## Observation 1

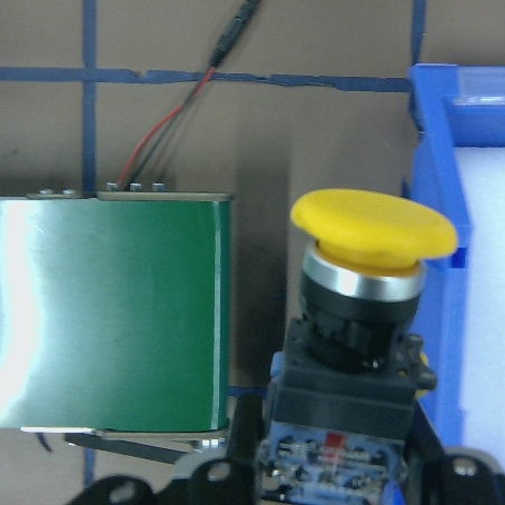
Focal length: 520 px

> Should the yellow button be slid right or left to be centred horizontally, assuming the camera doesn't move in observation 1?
left
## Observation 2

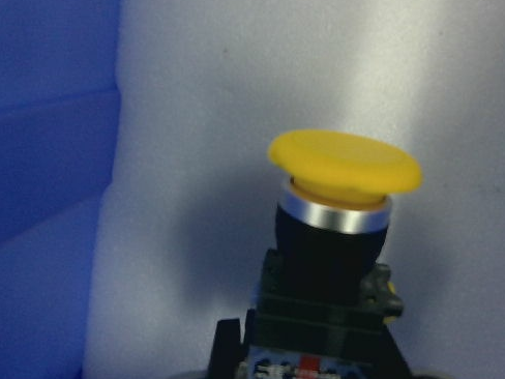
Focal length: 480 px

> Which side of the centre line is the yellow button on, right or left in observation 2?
right
